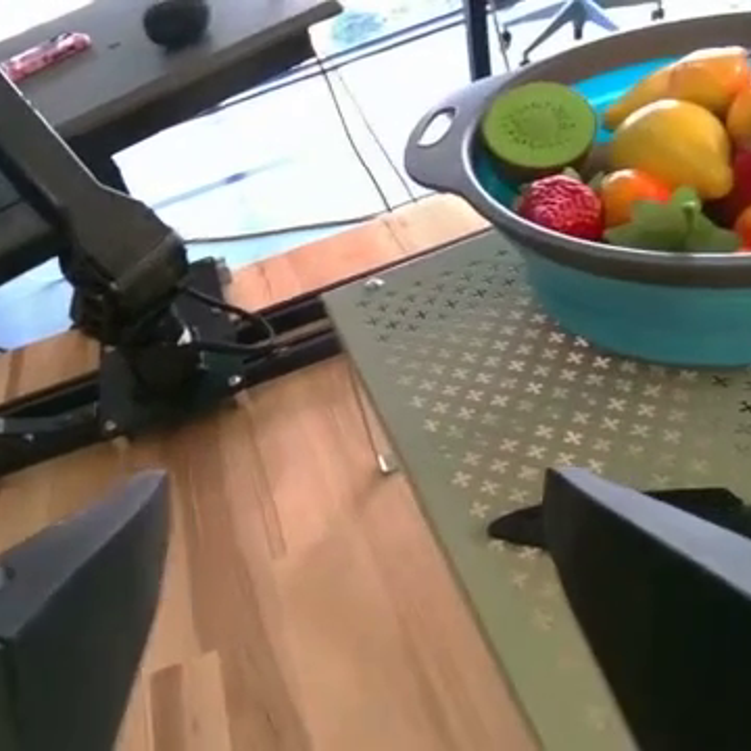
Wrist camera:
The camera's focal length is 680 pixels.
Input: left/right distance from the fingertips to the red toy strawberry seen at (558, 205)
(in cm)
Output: 8.3cm right.
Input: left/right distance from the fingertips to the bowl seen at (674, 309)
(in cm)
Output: 11.6cm right.
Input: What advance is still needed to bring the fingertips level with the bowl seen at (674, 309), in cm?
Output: 12.9cm.
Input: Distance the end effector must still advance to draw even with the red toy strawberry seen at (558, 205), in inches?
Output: 6.4in.
